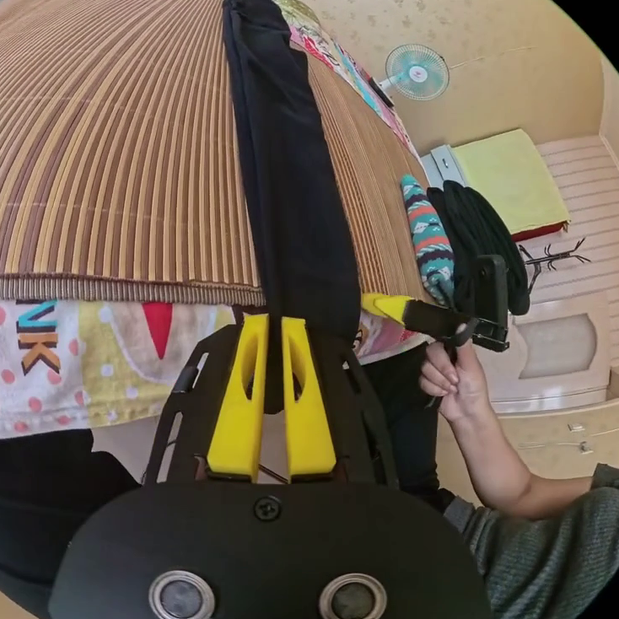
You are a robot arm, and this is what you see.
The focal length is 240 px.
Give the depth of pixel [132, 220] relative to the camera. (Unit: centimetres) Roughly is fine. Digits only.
11
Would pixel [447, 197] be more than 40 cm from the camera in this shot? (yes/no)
Yes
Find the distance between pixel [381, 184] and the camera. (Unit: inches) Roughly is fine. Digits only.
18
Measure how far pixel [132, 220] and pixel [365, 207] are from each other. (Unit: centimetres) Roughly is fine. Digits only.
33
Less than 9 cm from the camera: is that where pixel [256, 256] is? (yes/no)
No
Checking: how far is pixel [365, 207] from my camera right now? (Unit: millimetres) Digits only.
356
